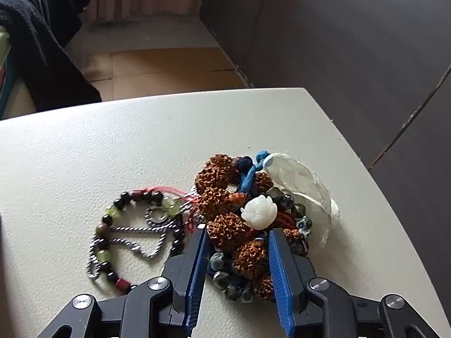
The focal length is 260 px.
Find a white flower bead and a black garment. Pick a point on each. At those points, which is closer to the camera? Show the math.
White flower bead: at (259, 213), depth ≈ 12.3 cm
Black garment: at (51, 3), depth ≈ 54.5 cm
Depths: 12.3 < 54.5
Closer: white flower bead
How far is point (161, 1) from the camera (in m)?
1.199
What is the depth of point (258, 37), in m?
0.924
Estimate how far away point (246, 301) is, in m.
0.122
